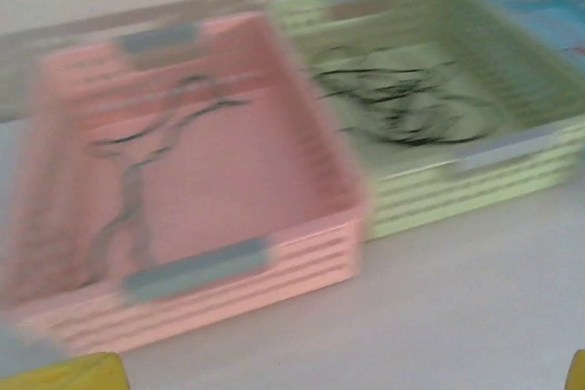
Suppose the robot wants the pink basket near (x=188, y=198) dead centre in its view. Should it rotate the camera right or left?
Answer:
Left
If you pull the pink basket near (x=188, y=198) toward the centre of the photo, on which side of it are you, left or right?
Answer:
Right
